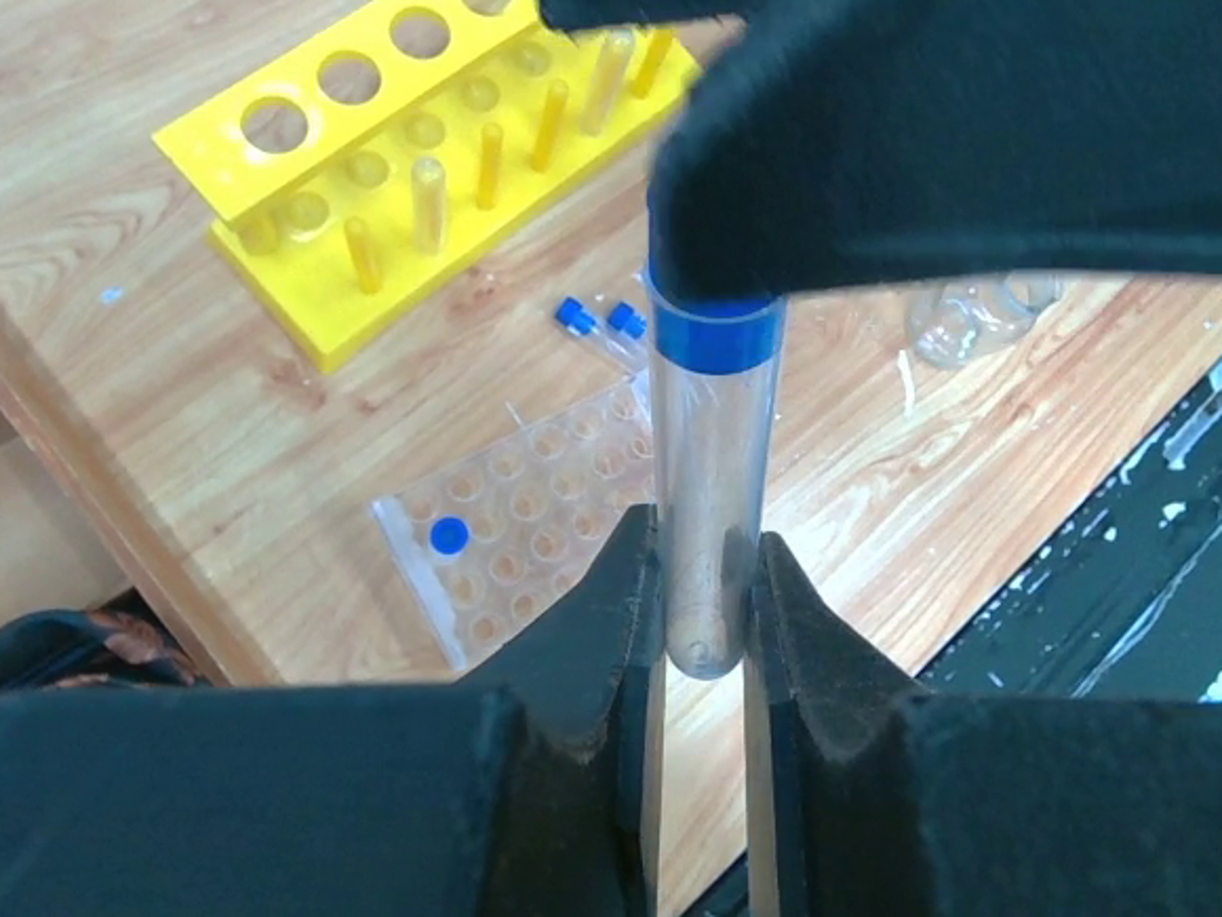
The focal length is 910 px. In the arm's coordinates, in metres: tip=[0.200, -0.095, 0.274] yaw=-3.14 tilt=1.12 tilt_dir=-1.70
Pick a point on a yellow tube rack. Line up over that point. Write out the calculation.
Yellow tube rack: pixel (308, 144)
Spot straight below the gripper: (562, 598)
Offset right in the picture ≈ -0.107 m
Offset up in the picture ≈ 0.150 m
Picture right, in the arm's axes = (cos(yaw), sin(yaw)) = (cos(-3.14), sin(-3.14)) = (-1.000, -0.002)
Picture up, in the arm's axes = (-sin(yaw), cos(yaw)) = (0.002, -1.000)
Move = offset right * picture right + offset up * picture up = -0.107 * (-1.000, -0.002) + 0.150 * (0.002, -1.000) = (0.107, -0.150) m
Goal = tip + move = (0.200, -0.095) + (0.107, -0.150) = (0.307, -0.245) m
Distance to move = sqrt(0.107^2 + (-0.150)^2) = 0.184 m
Lined up already (within 0.02 m)? 0.184 >= 0.02, so no
